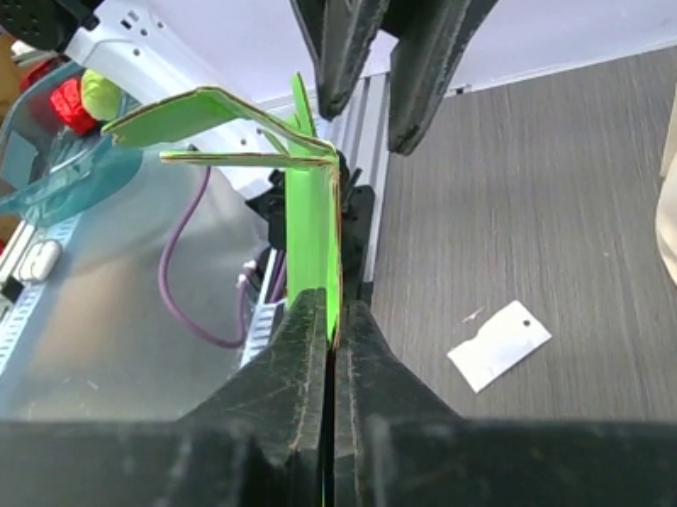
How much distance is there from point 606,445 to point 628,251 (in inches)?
22.85

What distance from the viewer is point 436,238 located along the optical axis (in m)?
0.66

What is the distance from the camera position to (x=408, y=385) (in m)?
0.09

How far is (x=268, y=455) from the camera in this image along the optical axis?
45 mm

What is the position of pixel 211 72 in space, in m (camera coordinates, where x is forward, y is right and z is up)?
(0.540, -0.104, 0.149)

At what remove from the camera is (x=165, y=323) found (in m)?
0.74

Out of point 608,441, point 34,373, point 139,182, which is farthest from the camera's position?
point 139,182

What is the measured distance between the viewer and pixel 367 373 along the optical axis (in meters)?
0.10

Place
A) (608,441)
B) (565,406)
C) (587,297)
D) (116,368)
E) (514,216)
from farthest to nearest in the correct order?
(116,368)
(514,216)
(587,297)
(565,406)
(608,441)

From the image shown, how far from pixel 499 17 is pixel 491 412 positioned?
48.5 centimetres

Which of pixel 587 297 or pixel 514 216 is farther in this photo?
pixel 514 216

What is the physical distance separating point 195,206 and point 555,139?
17.23 inches

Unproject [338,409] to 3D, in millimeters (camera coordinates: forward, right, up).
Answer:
(84, 0, -20)

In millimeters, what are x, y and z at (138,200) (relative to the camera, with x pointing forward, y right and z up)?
(915, -276, 73)

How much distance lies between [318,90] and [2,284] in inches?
31.14

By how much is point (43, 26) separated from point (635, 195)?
0.51 m

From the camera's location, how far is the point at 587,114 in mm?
683

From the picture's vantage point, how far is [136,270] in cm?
81.9

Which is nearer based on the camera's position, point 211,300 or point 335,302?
point 335,302

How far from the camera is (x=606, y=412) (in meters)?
0.49

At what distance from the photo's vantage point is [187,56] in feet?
1.72

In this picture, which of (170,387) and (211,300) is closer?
(170,387)

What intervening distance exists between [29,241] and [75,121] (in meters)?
0.23
